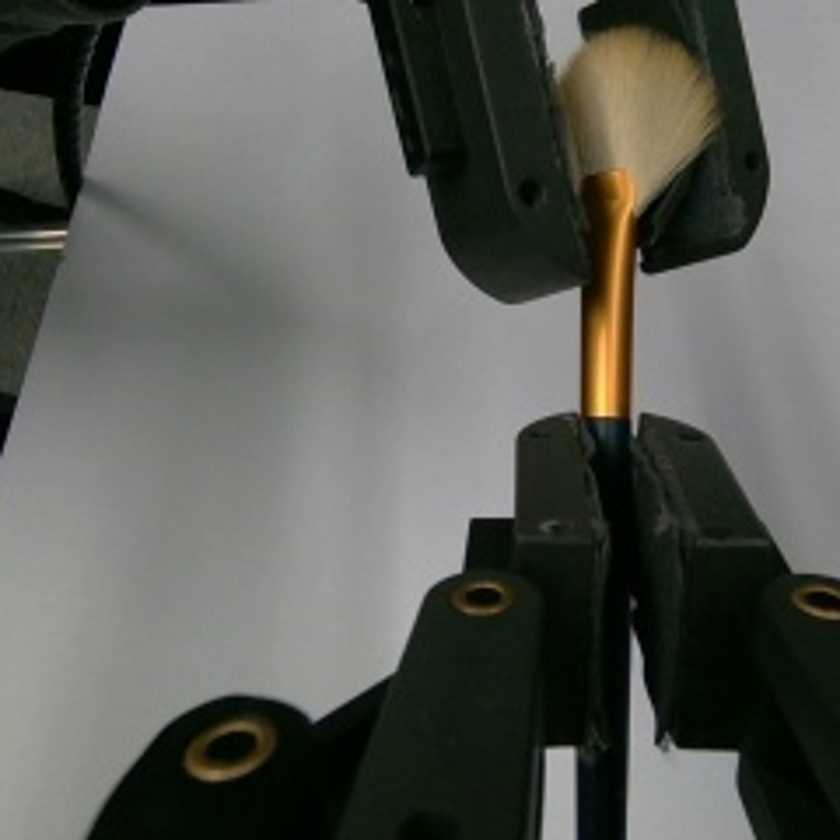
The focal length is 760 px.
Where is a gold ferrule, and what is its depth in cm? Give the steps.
Pixel: (607, 190)
Opposite edges: (609, 173), (609, 418)
Size in the image = 418 − 173 = 245 px
Real size ≈ 2.9 cm
Depth = focal length × real size / size in the image = 760 × 2.9 / 245 = 9.0 cm
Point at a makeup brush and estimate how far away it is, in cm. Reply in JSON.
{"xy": [638, 89], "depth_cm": 8.8}
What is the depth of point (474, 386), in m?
0.319
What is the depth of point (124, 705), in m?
0.251
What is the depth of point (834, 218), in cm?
37.3
